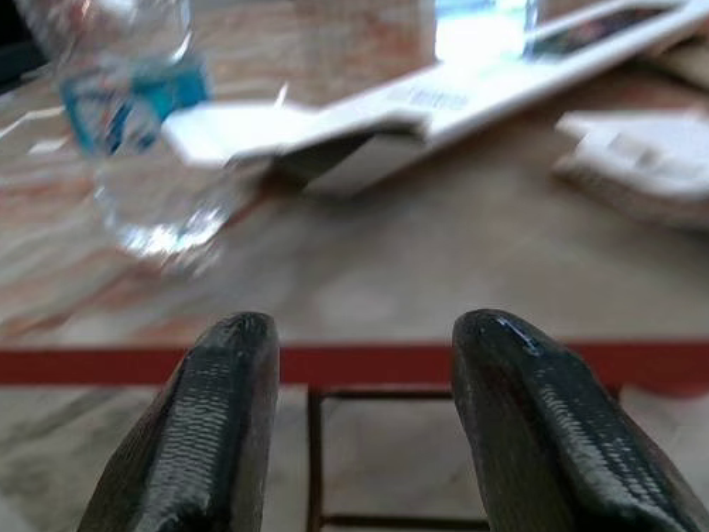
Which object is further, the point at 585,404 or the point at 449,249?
the point at 449,249

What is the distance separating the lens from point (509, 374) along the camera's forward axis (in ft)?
0.250

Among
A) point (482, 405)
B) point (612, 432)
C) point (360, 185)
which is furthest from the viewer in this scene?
point (360, 185)

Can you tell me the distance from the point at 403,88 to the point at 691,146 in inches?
4.48

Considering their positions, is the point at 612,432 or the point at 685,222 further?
the point at 685,222

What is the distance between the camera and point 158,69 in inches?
7.34

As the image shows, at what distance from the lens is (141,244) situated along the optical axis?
21.7 cm

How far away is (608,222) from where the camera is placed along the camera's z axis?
20.4 cm

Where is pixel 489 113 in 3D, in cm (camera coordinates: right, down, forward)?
(4.9, -5.5, 21.4)

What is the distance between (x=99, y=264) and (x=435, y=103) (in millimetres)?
145

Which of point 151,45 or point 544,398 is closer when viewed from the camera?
point 544,398

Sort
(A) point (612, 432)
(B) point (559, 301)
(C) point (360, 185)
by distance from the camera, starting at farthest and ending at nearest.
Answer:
(C) point (360, 185), (B) point (559, 301), (A) point (612, 432)

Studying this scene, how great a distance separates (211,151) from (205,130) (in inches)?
0.45

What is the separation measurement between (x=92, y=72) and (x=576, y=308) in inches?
6.54

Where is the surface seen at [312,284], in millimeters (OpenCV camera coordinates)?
(-14, 6, 192)

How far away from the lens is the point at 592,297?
170 mm

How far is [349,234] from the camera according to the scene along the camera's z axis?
21.7cm

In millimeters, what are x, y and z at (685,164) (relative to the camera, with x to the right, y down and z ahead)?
(102, -31, 183)

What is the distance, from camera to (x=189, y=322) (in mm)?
181

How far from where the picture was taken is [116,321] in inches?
7.31

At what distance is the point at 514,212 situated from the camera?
0.218 meters

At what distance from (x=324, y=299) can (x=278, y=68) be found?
1.214 ft
